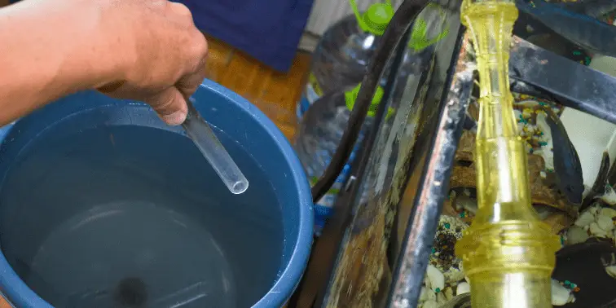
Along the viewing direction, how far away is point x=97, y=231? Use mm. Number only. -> 1156
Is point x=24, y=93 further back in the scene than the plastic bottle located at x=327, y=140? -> No.
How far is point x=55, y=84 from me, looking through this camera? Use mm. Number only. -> 788
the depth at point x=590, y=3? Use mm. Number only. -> 1149
